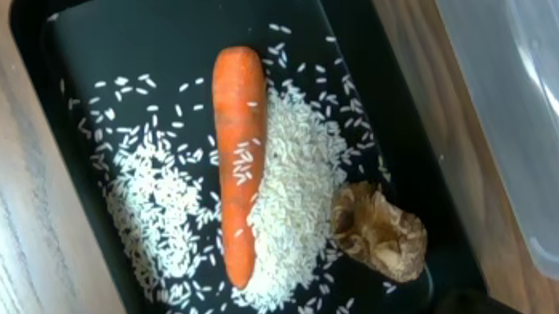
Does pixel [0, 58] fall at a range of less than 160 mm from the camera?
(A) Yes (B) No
B
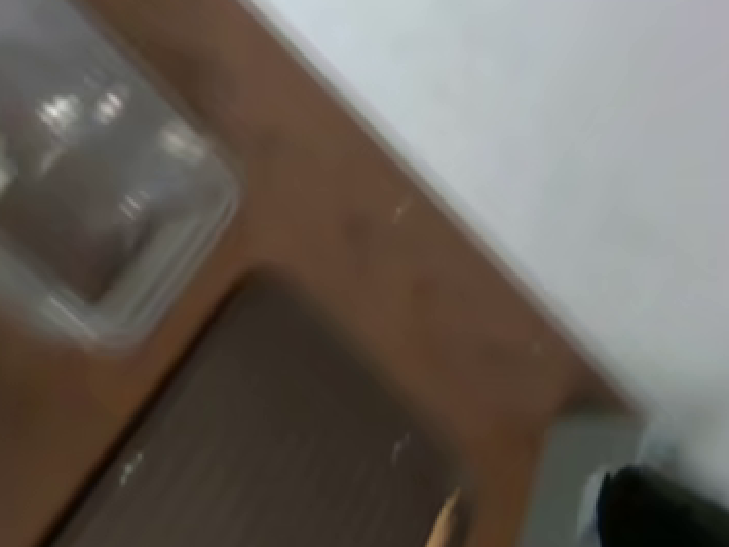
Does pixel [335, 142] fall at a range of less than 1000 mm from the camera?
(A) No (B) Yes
B
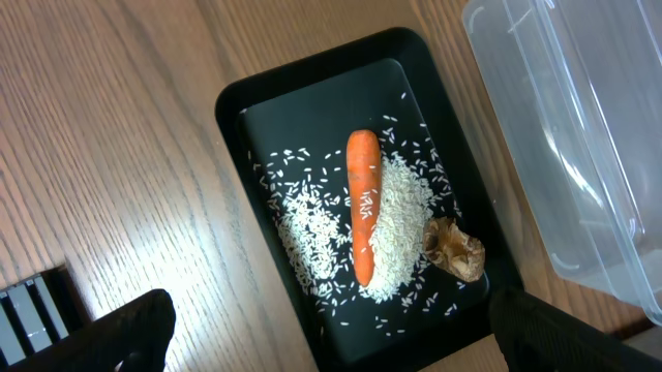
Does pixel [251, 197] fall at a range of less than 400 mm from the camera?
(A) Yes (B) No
A
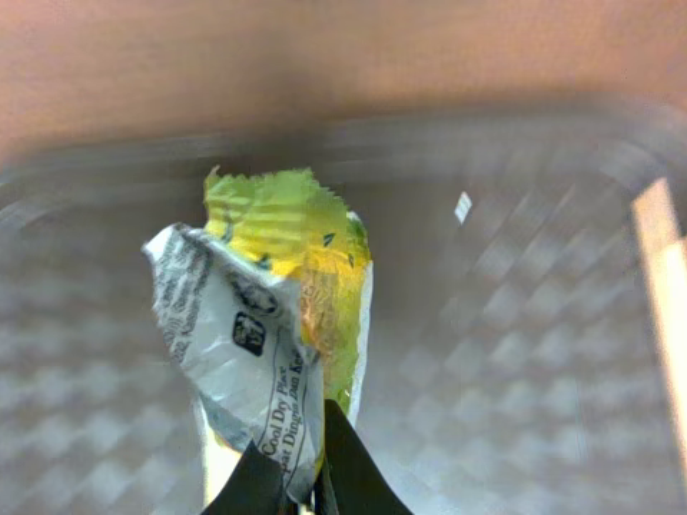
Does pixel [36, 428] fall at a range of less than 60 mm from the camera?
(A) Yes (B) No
B
